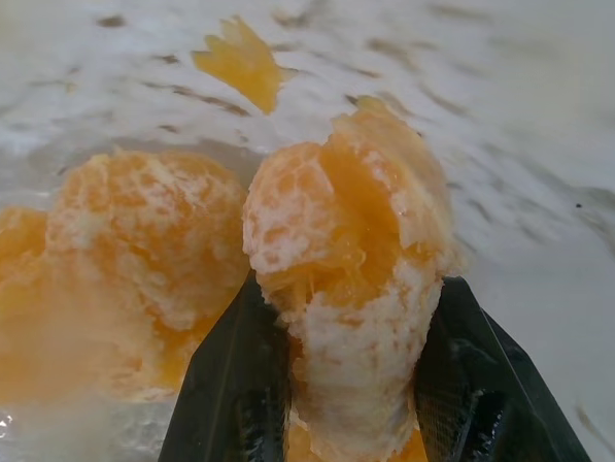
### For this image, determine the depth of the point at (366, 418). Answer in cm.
around 7.4 centimetres

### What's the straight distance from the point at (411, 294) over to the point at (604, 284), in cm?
around 6.7 centimetres

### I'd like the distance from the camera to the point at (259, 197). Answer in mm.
around 73 millimetres

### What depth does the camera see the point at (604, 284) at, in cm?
around 10.0 centimetres

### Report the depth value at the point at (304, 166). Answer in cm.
around 7.1 centimetres

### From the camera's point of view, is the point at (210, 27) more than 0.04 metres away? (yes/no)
yes

